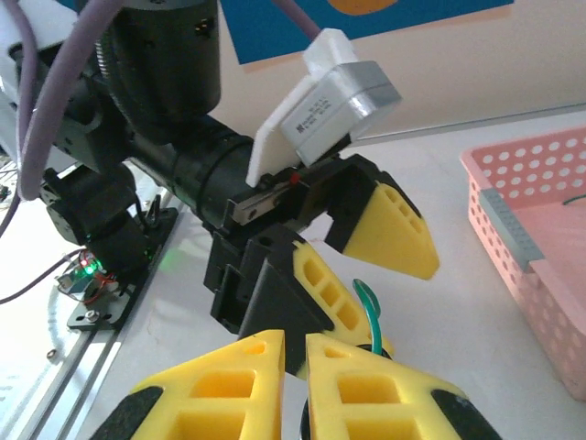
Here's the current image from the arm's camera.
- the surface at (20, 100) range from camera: 8 inches.
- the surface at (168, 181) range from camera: 8 inches.
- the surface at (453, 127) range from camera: 22 inches.
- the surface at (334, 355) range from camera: 3 inches.
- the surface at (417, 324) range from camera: 12 inches.
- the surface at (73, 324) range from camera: 15 inches.
